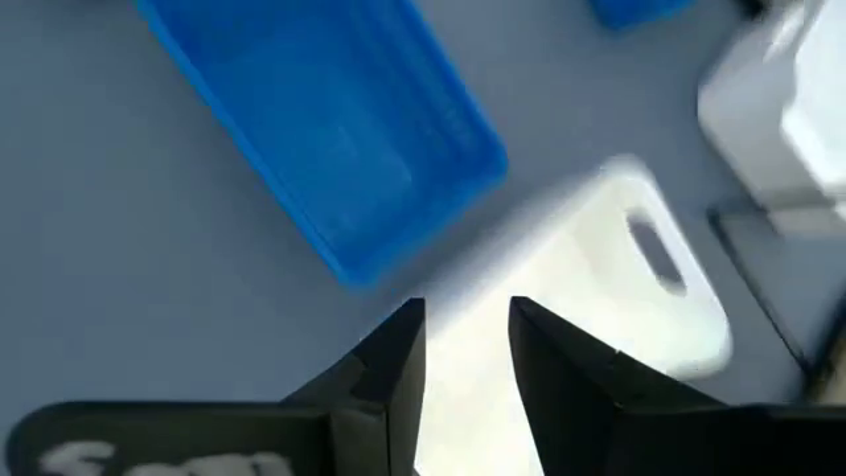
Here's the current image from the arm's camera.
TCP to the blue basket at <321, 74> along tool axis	177 mm
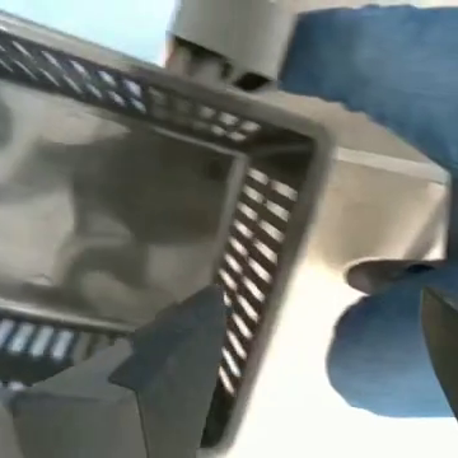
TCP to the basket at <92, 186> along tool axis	60 mm
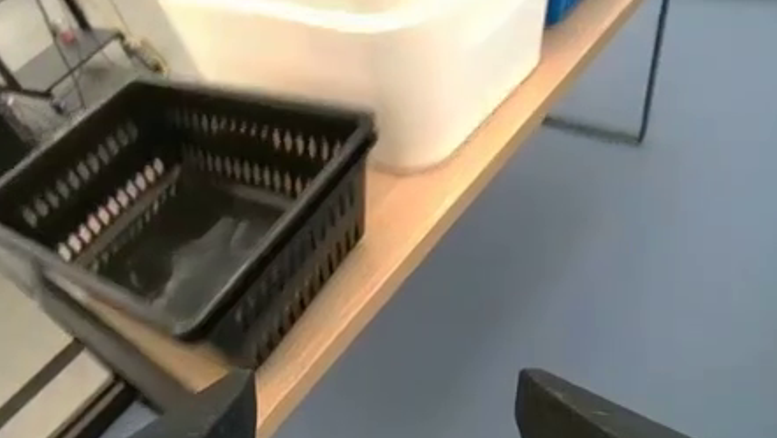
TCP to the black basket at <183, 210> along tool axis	202 mm
